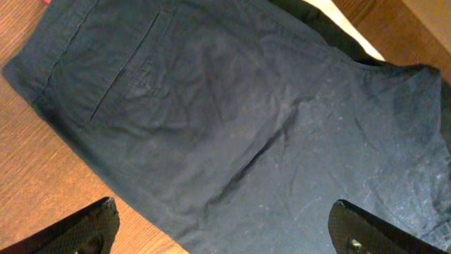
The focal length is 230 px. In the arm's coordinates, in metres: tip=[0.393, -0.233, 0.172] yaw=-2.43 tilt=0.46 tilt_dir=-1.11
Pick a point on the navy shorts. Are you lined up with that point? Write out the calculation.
Navy shorts: at (232, 120)
Spot straight below the gripper: (206, 158)
Gap right in the picture ≈ 0.029 m
Gap up in the picture ≈ 0.044 m
Picture right, in the arm's axes = (cos(yaw), sin(yaw)) = (cos(-2.43), sin(-2.43)) = (-0.757, -0.653)
Picture up, in the arm's axes = (-sin(yaw), cos(yaw)) = (0.653, -0.757)
Move = gap right * picture right + gap up * picture up = 0.029 * (-0.757, -0.653) + 0.044 * (0.653, -0.757) = (0.007, -0.052) m
Goal = tip + move = (0.393, -0.233) + (0.007, -0.052) = (0.400, -0.285) m
Length of the move = sqrt(0.007^2 + (-0.052)^2) = 0.052 m
Lined up (within 0.02 m)? 0.052 >= 0.02, so no
